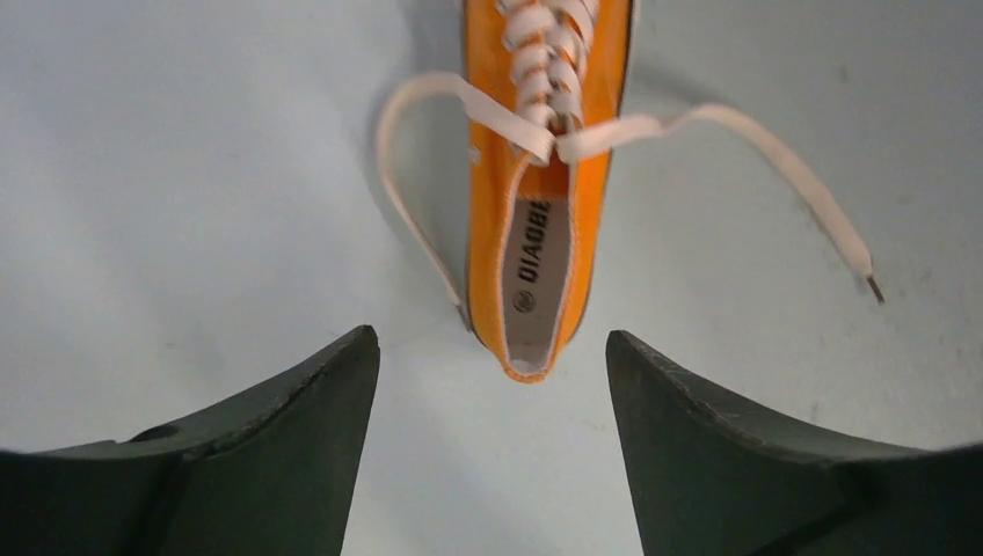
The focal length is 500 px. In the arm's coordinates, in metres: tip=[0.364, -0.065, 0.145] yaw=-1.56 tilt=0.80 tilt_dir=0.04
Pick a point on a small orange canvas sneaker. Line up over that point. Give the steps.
Small orange canvas sneaker: at (537, 89)
Going straight down, the gripper lands at: (494, 306)
Gap right in the image ≈ 0.018 m
Gap up in the image ≈ 0.090 m
Image right, in the arm's axes = (cos(yaw), sin(yaw)) = (cos(-1.56), sin(-1.56)) = (0.011, -1.000)
Image up, in the arm's axes = (-sin(yaw), cos(yaw)) = (1.000, 0.011)
Move = gap right * image right + gap up * image up = 0.018 * (0.011, -1.000) + 0.090 * (1.000, 0.011) = (0.090, -0.017) m
Goal = tip + move = (0.364, -0.065) + (0.090, -0.017) = (0.454, -0.082) m
Distance to move = sqrt(0.090^2 + (-0.017)^2) = 0.092 m
Lined up already (within 0.02 m)? 0.092 >= 0.02, so no
